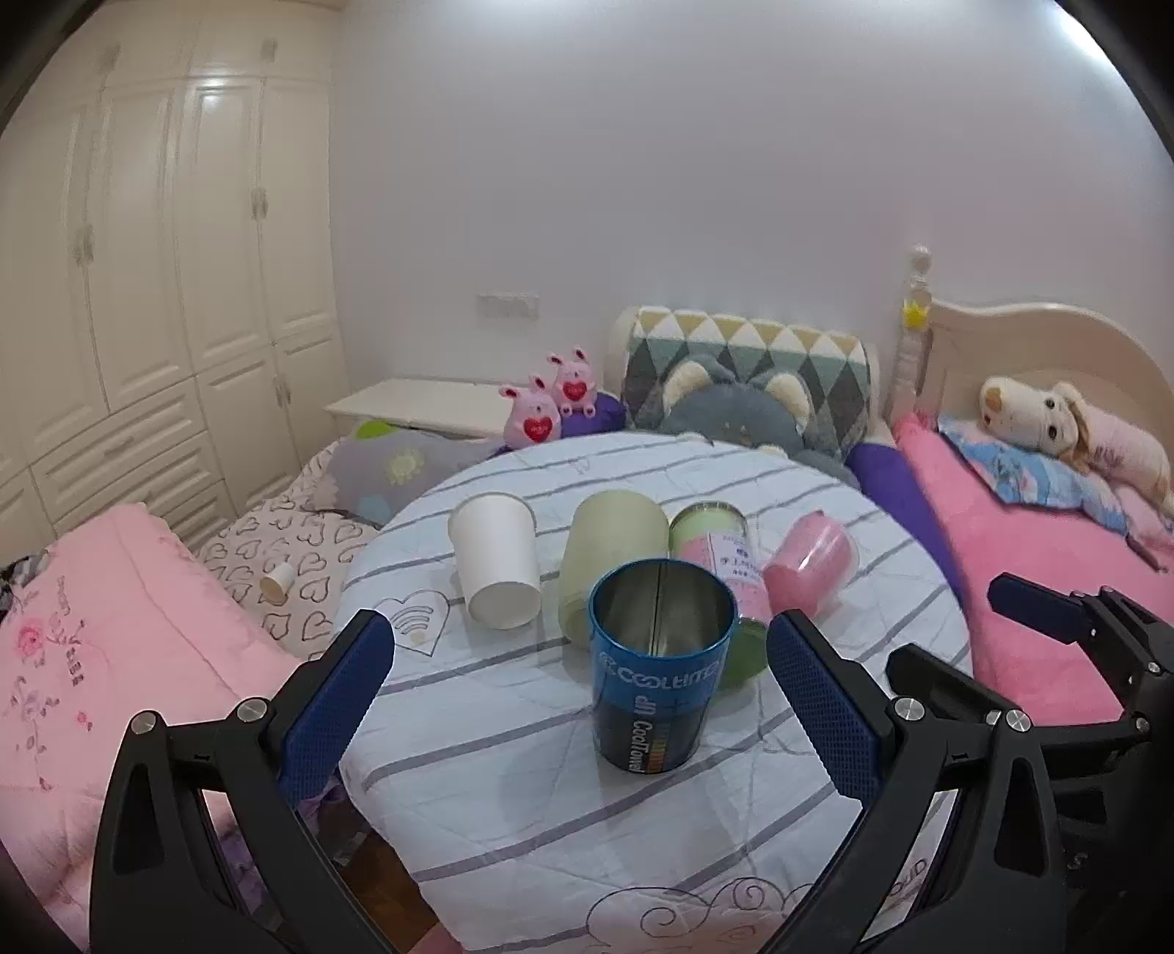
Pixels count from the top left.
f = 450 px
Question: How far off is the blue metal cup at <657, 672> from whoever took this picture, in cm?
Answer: 16.8 centimetres.

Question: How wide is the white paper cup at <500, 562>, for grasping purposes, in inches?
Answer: 2.3 inches.

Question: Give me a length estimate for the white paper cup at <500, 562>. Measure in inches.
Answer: 4.1 inches.

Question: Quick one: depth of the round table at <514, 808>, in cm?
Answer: 19.3 centimetres.

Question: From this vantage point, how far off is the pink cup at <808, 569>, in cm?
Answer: 28.7 centimetres.

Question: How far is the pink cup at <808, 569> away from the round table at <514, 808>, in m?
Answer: 0.245 metres.

